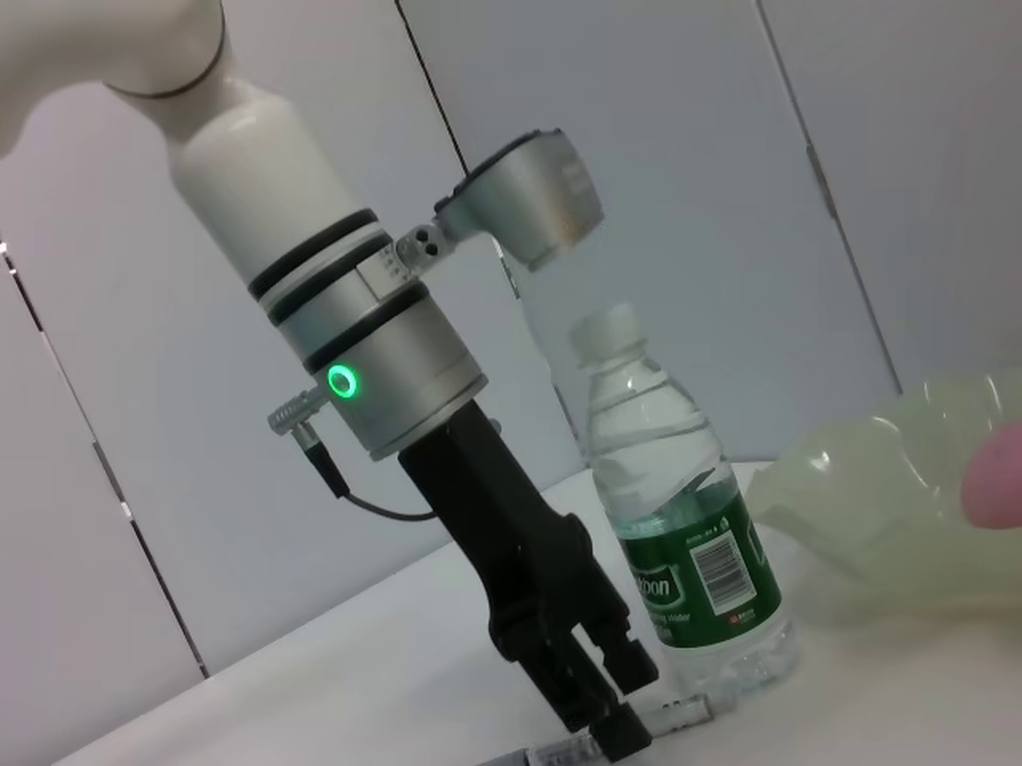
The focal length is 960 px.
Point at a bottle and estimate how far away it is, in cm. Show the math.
Position in the image: (673, 501)
Opposite edges: (595, 315), (752, 690)
Size in the image = sqrt((752 - 595)**2 + (690 - 315)**2) = 407 px
Physical size ~ 17.5 cm
Depth = focal length * physical size / size in the image = 960 * 17.5 / 407 = 41.3 cm
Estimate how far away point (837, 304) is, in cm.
62.7
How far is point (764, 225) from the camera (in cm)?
65.1
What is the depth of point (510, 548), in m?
0.372
